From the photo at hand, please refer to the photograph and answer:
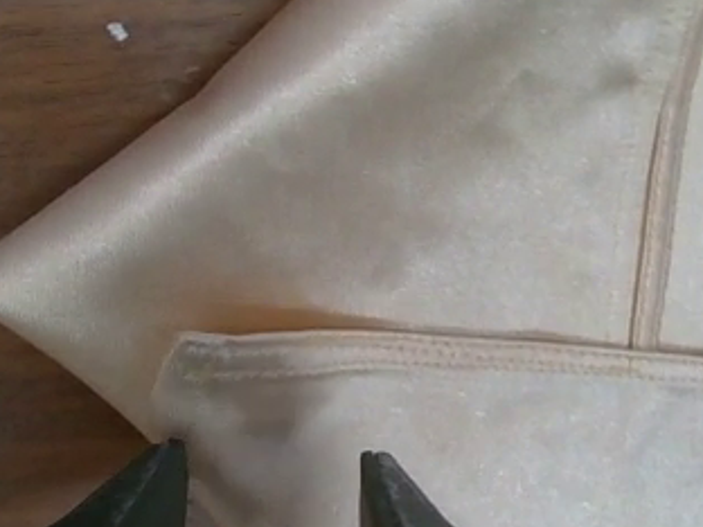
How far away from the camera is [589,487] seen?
209 millimetres

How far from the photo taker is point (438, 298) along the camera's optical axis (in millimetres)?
191

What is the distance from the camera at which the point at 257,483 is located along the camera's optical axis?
0.608 feet

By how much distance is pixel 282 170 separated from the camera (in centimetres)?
16.6

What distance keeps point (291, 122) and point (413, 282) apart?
46 mm

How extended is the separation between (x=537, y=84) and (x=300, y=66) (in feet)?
0.18

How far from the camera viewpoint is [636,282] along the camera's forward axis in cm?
20.8

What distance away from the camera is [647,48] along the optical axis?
0.646ft

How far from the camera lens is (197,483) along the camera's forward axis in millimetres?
183

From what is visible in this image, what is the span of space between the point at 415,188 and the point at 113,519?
0.10m

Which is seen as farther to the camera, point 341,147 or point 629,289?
point 629,289

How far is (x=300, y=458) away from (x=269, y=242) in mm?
49

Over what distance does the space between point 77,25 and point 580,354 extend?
0.420 feet

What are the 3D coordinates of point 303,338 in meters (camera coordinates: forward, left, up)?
(0.180, 0.010, -0.016)

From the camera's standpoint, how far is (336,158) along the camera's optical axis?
0.560 feet

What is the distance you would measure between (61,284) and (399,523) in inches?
3.09

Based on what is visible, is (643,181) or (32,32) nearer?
(32,32)

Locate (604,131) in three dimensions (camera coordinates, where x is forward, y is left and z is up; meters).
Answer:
(0.198, -0.056, 0.029)

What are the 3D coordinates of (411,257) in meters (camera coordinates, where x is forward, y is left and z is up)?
(0.186, -0.012, 0.001)

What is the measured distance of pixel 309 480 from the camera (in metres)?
0.19

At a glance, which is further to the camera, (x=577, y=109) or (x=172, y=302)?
(x=577, y=109)
